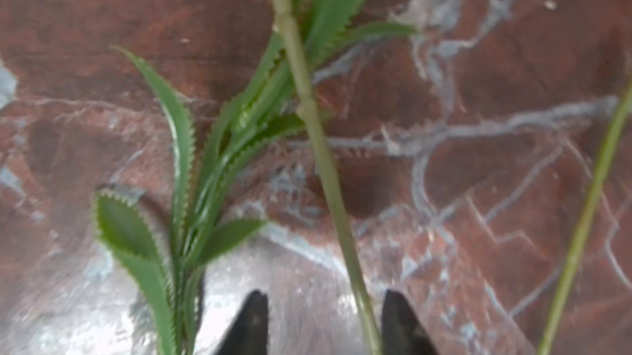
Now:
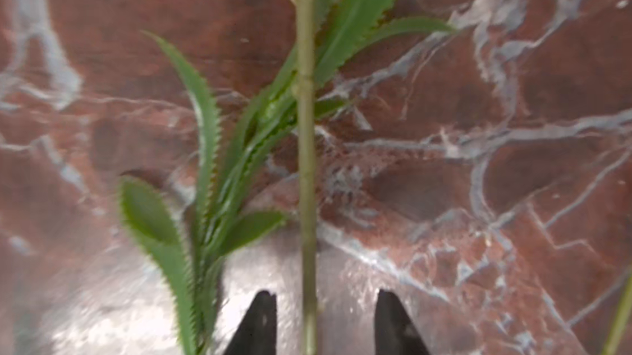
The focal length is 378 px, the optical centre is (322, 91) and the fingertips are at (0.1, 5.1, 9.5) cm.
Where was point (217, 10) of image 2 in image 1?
[157, 11]
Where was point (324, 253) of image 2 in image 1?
[270, 252]
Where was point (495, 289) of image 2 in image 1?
[439, 282]
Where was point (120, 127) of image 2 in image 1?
[59, 129]
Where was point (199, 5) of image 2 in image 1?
[138, 6]
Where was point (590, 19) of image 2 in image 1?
[521, 19]
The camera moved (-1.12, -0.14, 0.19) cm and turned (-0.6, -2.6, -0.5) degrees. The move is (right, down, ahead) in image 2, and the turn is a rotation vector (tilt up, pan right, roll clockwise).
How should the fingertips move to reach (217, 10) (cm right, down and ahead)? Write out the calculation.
Match in image 1: (157, 11)
Lens distortion: small
Corrected for the turn = (157, 11) rotated by (0.6, 2.6, 0.5) degrees = (177, 7)
Shift in x = 177 - 217 = -40 px
Pixels from centre = 177 - 322 = -145 px
Depth = (focal length * move right - pixels from centre * move ahead) / shift = (378 * (-1.12) - (-145) * 0.19) / (-40) = (-423.36 - (-27.55)) / (-40) = -395.81 / (-40) = 9.9 cm
Right of the camera = (x - centre x) * depth / focal length = (217 - 322) * 9.9 / 378 = -2.8 cm
Down from the camera = (y - centre y) * depth / focal length = (10 - 91) * 9.9 / 378 = -2.1 cm
From the fingertips = (right, down, depth) - fingertips = (-2.8, -2.1, 9.9) - (0.1, 5.1, 9.5) = (-2.9, -7.2, 0.4) cm
Is that point where the fingertips would close? no
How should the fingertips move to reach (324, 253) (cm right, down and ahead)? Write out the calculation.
Match in image 1: (270, 252)
Lens distortion: small
Corrected for the turn = (270, 252) rotated by (0.6, 2.6, 0.5) degrees = (286, 246)
Shift in x = 286 - 324 = -38 px
Pixels from centre = 286 - 322 = -36 px
Depth = (focal length * move right - pixels from centre * move ahead) / shift = (378 * (-1.12) - (-36) * 0.19) / (-38) = (-423.36 - (-6.84)) / (-38) = -416.52 / (-38) = 11.0 cm
Right of the camera ≈ 0.1 cm
Down from the camera ≈ 4.4 cm
From the fingertips = (right, down, depth) - fingertips = (0.1, 4.4, 11.0) - (0.1, 5.1, 9.5) = (0.0, -0.7, 1.5) cm
Is that point where the fingertips would close? no
